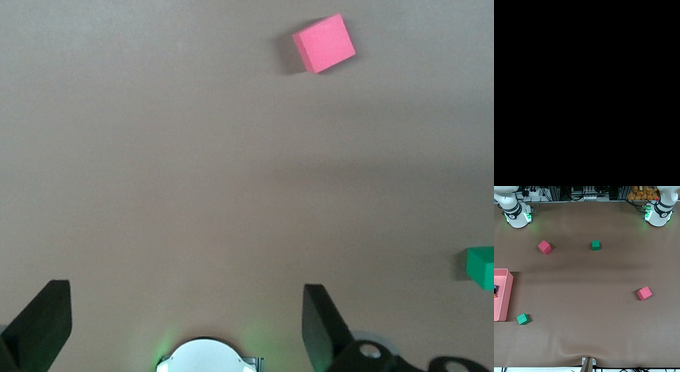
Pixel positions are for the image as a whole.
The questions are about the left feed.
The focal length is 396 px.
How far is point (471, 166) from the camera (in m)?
0.62
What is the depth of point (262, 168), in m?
0.64
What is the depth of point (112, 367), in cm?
76.0
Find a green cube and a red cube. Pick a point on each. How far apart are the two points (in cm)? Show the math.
Green cube: at (492, 268), depth ≈ 61.6 cm
Red cube: at (324, 44), depth ≈ 53.3 cm
Difference across the image ≈ 43.6 cm
Depth difference = 61.6 - 53.3 = 8.3 cm
Total distance = sqrt(difference across the image^2 + depth difference^2) = sqrt(43.6^2 + 8.3^2) = 44.4 cm
